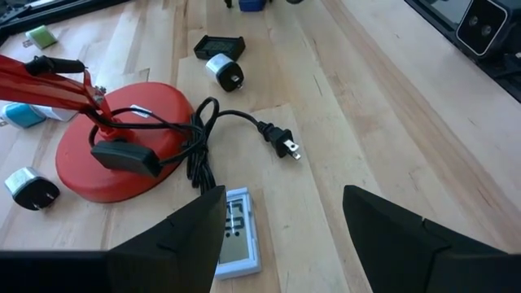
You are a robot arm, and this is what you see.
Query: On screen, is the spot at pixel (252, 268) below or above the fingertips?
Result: below
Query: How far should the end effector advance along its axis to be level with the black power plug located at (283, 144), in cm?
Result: ~11.9 cm
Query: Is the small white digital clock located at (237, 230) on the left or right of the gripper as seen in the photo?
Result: left
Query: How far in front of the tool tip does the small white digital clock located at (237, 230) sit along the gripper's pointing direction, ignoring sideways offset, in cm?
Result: ~6.5 cm
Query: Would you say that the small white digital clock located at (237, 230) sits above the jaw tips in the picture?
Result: no
